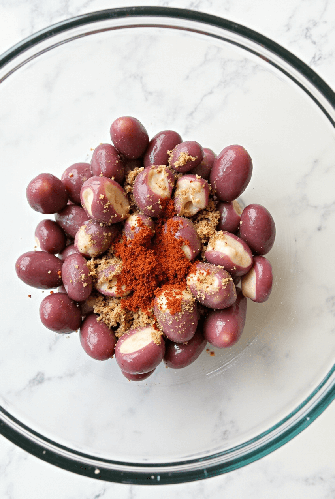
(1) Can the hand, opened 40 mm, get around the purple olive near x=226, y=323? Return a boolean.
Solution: True
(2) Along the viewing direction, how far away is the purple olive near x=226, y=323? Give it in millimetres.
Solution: Around 272 mm
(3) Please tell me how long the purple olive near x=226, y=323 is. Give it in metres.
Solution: Around 0.029 m
